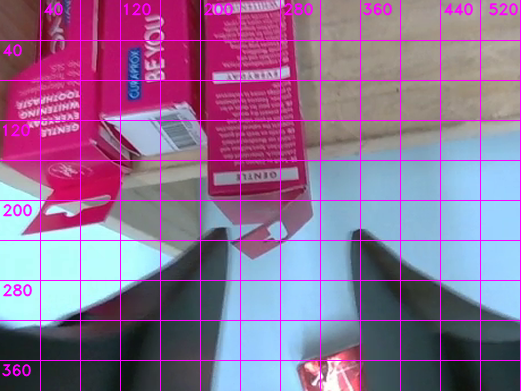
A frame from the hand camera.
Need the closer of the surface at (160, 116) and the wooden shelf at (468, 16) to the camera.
surface at (160, 116)
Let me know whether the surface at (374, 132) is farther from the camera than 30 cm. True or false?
False
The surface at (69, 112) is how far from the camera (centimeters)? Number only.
16.2
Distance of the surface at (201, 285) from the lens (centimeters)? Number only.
10.1
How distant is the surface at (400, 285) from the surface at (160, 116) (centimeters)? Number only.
10.3
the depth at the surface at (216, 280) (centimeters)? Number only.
10.2
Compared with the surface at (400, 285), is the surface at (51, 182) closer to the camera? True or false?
False
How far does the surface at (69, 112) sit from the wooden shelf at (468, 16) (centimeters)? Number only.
16.7
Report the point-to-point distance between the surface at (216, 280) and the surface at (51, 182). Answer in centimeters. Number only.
11.2
